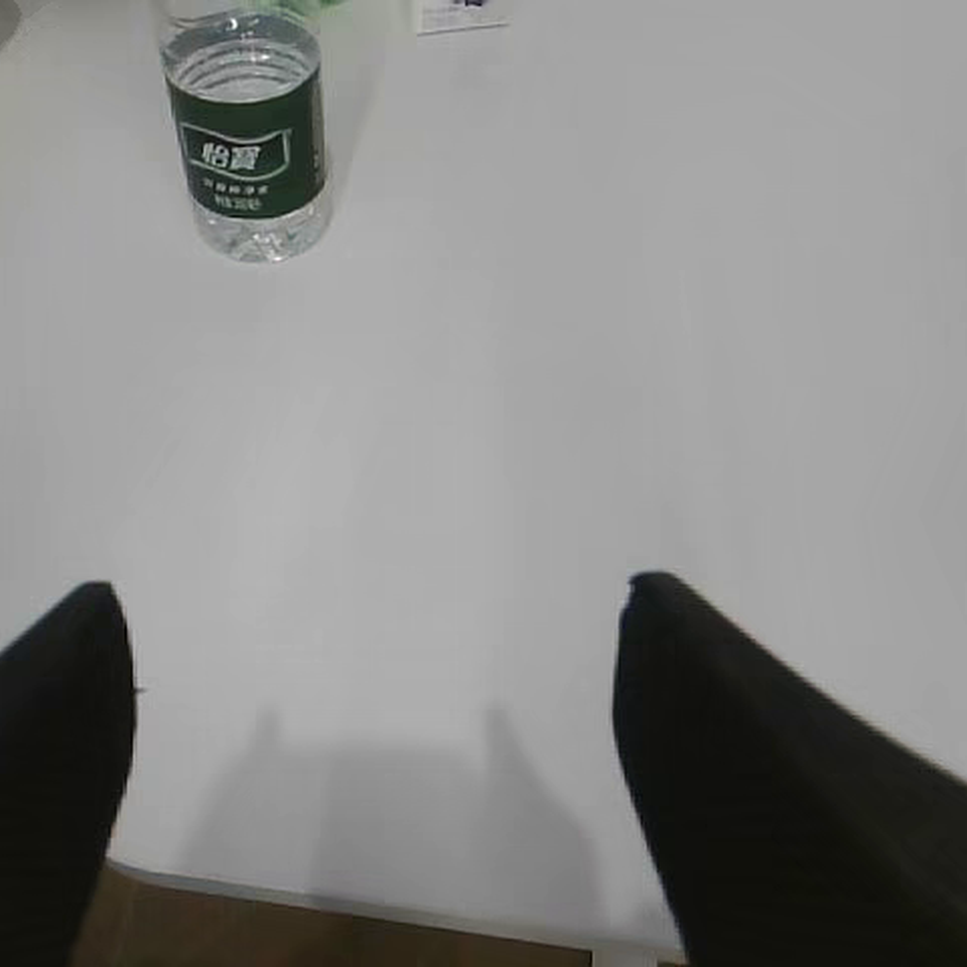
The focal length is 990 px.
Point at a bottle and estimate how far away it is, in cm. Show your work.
Pixel: (238, 59)
Endpoints: (179, 132), (321, 125)
Size in pixels = sqrt((321 - 179)^2 + (132 - 125)^2) = 142 px
Actual size ≈ 5.2 cm
Distance = focal length * actual size / size in pixels = 990 * 5.2 / 142 = 36.3 cm
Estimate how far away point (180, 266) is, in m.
0.398
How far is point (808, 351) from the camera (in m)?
0.365
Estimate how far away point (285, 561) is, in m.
0.319
